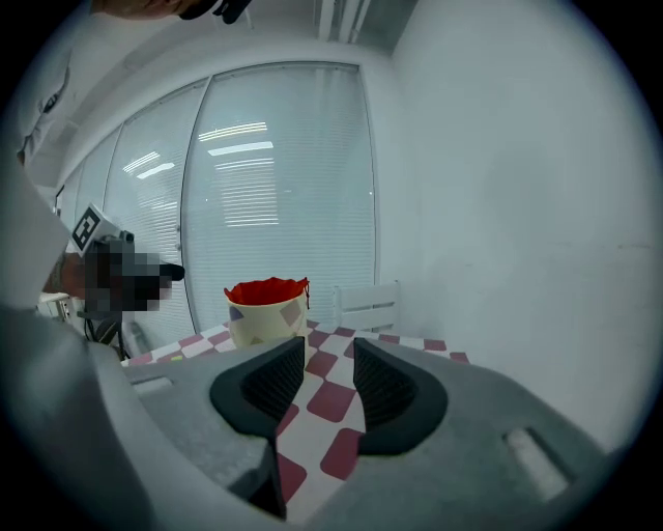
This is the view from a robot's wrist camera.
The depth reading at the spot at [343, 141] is 727 mm.
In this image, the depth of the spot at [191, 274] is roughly 724 mm.
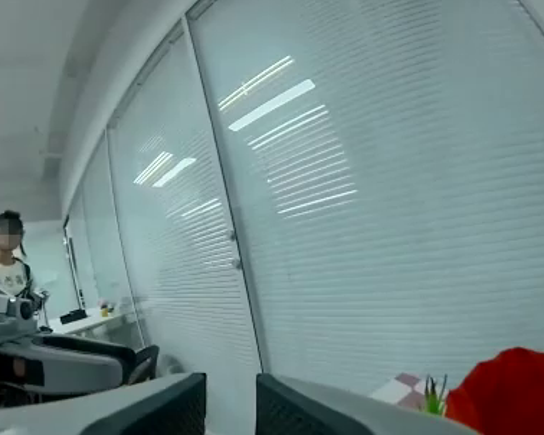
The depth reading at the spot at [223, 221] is 818 mm.
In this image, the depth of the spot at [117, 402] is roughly 42 mm.
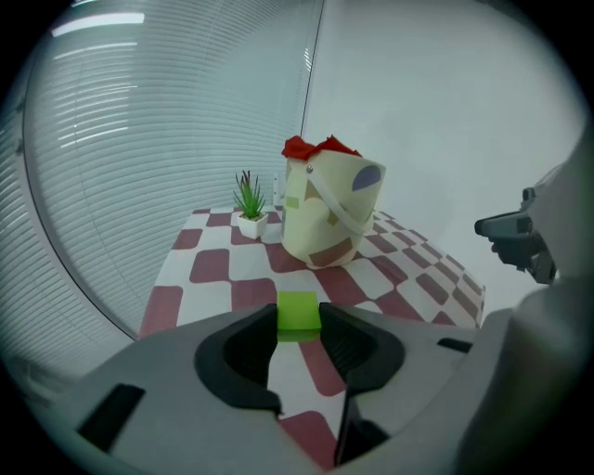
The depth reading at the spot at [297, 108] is 581 mm.
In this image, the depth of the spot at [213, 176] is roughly 449 mm.
